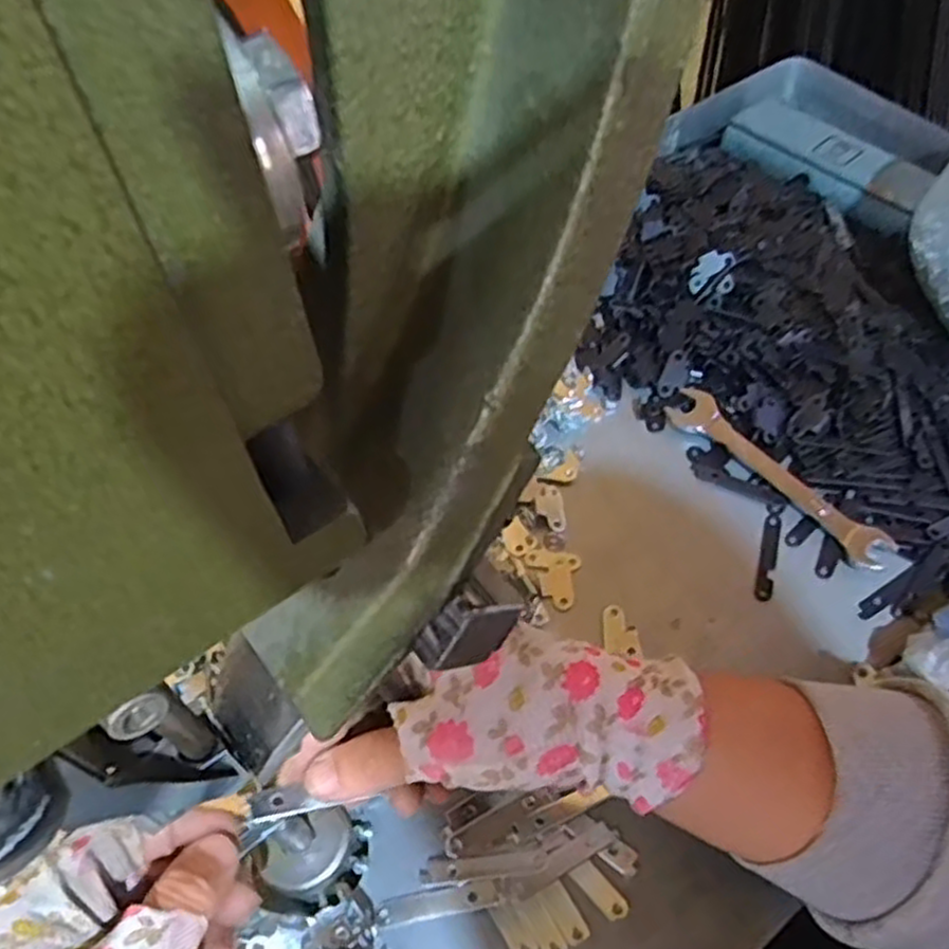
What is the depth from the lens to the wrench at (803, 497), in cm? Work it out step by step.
Edge pixels: (681, 406), (888, 565)
True size across the view ~ 14.3 cm
Apparent size = sqrt((888 - 681)**2 + (565 - 406)**2) = 261 px
Focal length ~ 800 px
Depth = focal length * true size / apparent size = 800 * 14.3 / 261 = 43.8 cm
